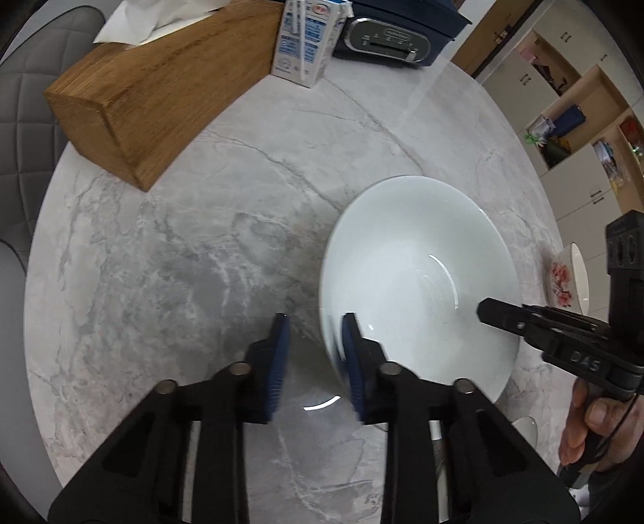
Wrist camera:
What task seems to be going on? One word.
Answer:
Grasping
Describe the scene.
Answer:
A black gripper reaches toward a large white bowl on a round table, with one jaw at the bowl's rim. A wooden tissue box, a small carton and a dark blue object sit at the far side, and a hand holds another black device at the right. Shelves and cabinets are visible in the background.
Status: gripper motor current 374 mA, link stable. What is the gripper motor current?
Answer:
374 mA
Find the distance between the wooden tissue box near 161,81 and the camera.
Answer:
About 115 millimetres.
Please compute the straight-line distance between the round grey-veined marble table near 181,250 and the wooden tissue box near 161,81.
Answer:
About 131 millimetres.
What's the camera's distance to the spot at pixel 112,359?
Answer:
About 132 millimetres.
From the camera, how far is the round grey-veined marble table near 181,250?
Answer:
About 171 millimetres.
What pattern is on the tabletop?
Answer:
Grey marble veining
